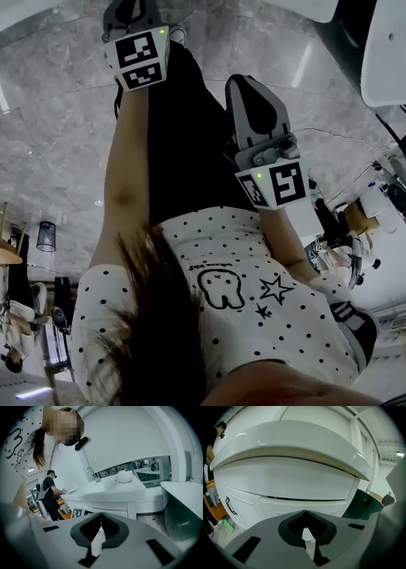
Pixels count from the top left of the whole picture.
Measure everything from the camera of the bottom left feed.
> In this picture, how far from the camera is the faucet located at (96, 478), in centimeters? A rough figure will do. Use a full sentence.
The faucet located at (96, 478) appears at a camera distance of 72 centimeters.
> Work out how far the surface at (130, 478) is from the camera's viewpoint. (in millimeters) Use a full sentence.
The distance from the camera to the surface at (130, 478) is 310 millimeters.
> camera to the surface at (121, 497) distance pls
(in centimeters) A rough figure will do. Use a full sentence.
The surface at (121, 497) appears at a camera distance of 18 centimeters.
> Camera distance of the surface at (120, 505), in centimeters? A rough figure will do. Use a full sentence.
From the viewpoint of this photo, the surface at (120, 505) is 25 centimeters away.
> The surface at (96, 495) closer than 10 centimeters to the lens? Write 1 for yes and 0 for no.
0
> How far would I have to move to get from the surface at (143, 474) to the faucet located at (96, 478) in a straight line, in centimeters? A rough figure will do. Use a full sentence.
Measured in 3D, the distance from the surface at (143, 474) to the faucet located at (96, 478) is 134 centimeters.
